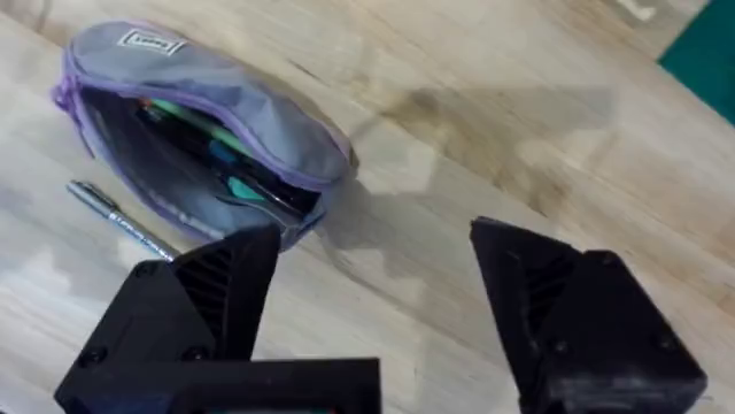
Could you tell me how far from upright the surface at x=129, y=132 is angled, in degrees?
Roughly 1 degree

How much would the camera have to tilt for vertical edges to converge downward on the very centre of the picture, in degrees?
Roughly 13 degrees

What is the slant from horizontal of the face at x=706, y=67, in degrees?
Roughly 2 degrees

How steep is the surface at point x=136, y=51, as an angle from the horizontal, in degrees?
Roughly 51 degrees

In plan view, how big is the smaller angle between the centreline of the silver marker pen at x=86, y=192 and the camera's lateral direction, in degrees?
Roughly 38 degrees

